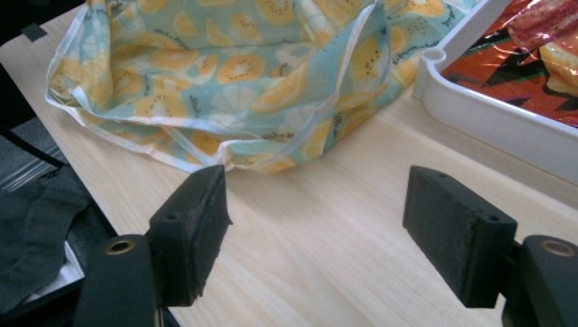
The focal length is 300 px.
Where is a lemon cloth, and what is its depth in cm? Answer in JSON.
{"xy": [233, 83], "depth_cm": 25.8}
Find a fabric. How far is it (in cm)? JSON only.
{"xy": [41, 207], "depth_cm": 25.9}
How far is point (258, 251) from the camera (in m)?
0.185
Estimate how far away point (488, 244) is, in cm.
6.5
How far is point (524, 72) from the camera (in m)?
0.193
